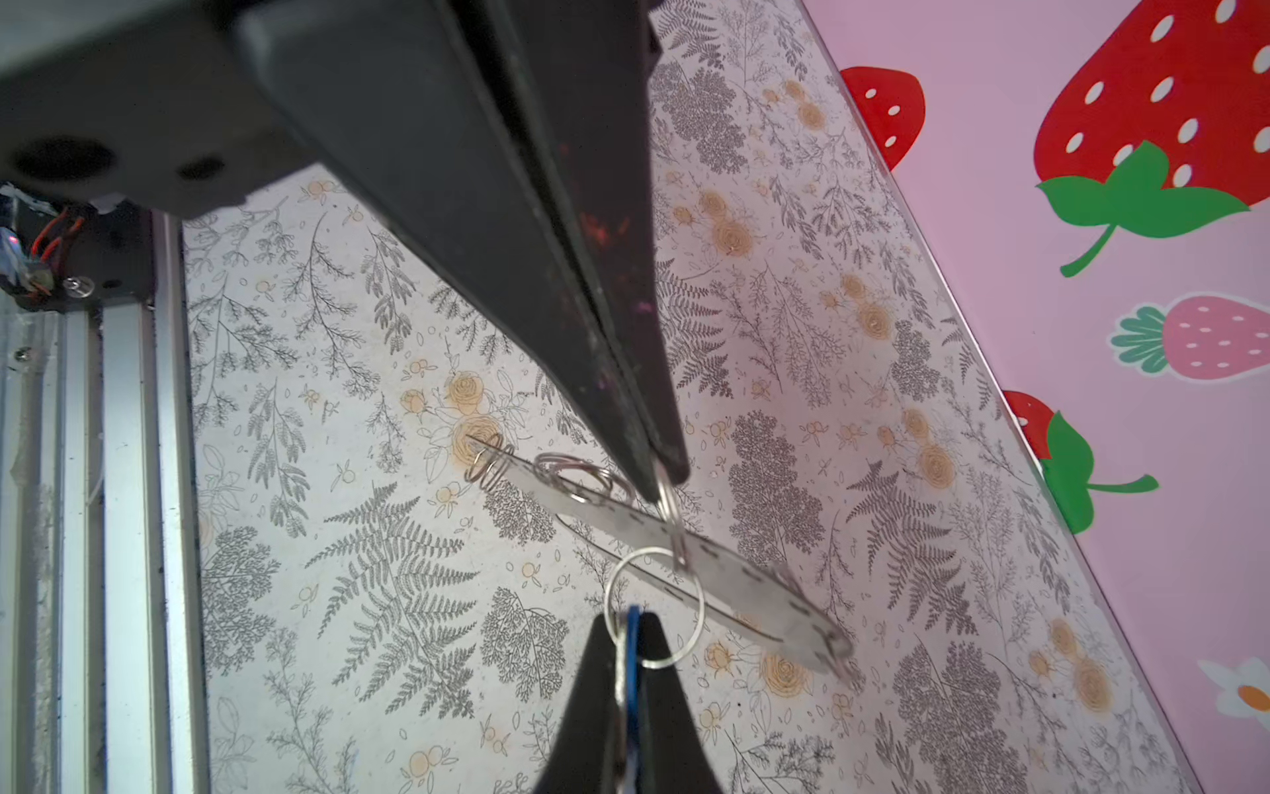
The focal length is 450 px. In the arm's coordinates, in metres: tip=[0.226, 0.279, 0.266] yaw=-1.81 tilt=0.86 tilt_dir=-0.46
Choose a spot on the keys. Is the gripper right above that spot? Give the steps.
Keys: pixel (633, 650)
Going straight down, the gripper lands at: (539, 590)
Offset right in the image ≈ -0.002 m
Offset up in the image ≈ 0.000 m
Image right, in the arm's axes = (cos(yaw), sin(yaw)) = (cos(-1.81), sin(-1.81)) = (-0.237, -0.972)
Image up, in the arm's axes = (-sin(yaw), cos(yaw)) = (0.972, -0.237)
Move = offset right × image right + offset up × image up = -0.002 × (-0.237, -0.972) + 0.000 × (0.972, -0.237) = (0.000, 0.002) m
Target = tip + move = (0.226, 0.279) + (0.000, 0.002) = (0.226, 0.281) m
Length of the move = √(0.000² + 0.002²) = 0.002 m
Lined up (within 0.02 m)? 0.002 < 0.02, so yes
